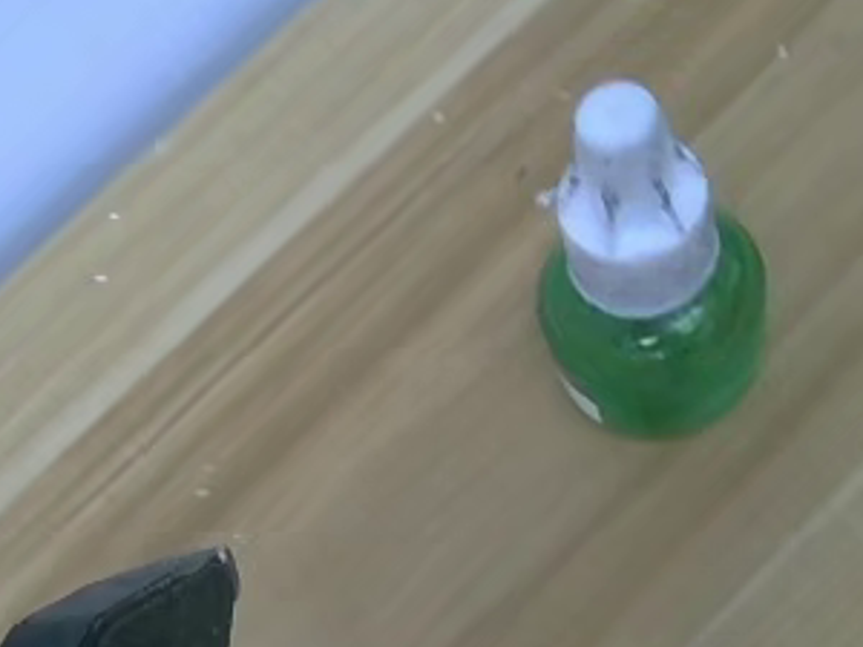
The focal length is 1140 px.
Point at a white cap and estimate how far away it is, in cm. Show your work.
Position in the image: (637, 214)
Opposite edges: (606, 83), (658, 310)
Apparent span = √((658 − 606)² + (310 − 83)²) = 233 px
True span ≈ 4.0 cm
Distance from the camera = focal length × true span / apparent span = 1140 × 4.0 / 233 = 19.6 cm
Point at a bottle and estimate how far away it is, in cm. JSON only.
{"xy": [657, 277], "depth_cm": 19.2}
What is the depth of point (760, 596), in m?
0.23
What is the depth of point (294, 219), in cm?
28.7
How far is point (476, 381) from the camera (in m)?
0.26
